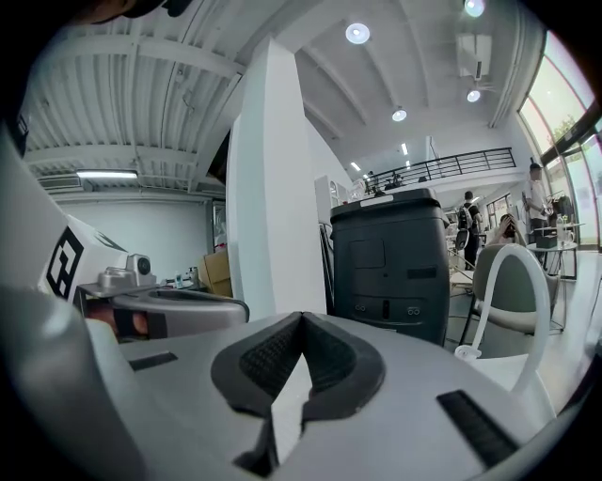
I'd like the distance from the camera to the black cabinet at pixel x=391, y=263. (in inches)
Approximately 20.3 inches.

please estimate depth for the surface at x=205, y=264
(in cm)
Approximately 115.1 centimetres.

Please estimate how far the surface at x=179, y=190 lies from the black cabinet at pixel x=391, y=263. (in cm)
Approximately 418.1 centimetres.

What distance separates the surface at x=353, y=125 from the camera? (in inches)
Approximately 187.0 inches.

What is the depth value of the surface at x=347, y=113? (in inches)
Approximately 165.8 inches.

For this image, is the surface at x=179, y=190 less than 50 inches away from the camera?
No.

